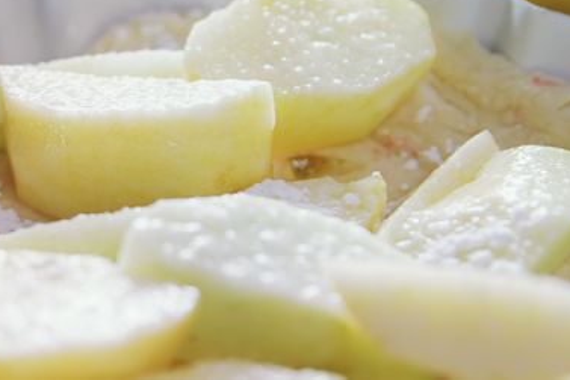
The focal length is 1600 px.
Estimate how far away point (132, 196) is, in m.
0.377
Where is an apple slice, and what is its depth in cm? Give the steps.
Location: (256, 276)
Edges: (129, 227), (359, 333)
Size in pixels = √((359 - 129)² + (333 - 227)²) = 253 px
True size ≈ 5.0 cm
Distance = focal length · true size / size in pixels = 1600 · 5.0 / 253 = 31.6 cm
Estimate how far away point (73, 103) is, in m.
0.376
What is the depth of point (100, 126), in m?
0.368
